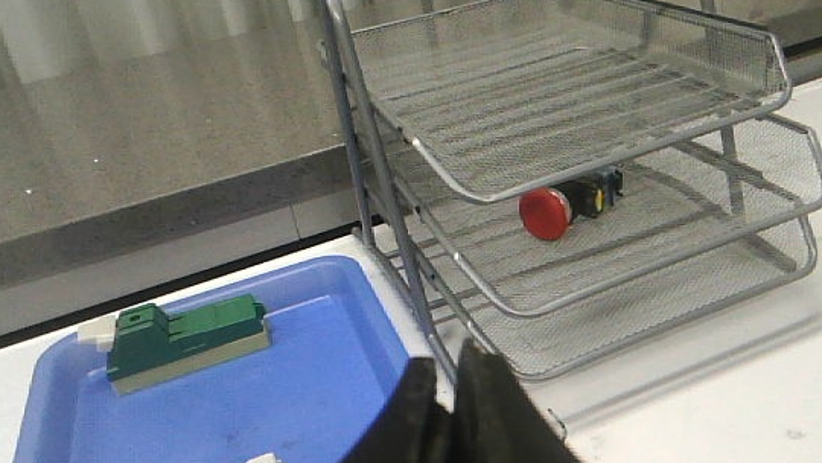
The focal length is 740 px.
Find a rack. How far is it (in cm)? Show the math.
Position in the image: (480, 104)
Edge pixels: (356, 197), (785, 101)
Span in the image = √((785 − 356)² + (197 − 101)²) = 440 px
Actual span ≈ 35.2 cm
Depth = focal length × actual span / span in the image = 740 × 35.2 / 440 = 59.2 cm
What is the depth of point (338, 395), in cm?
53.5
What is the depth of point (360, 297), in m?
0.597
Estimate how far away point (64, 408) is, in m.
0.556
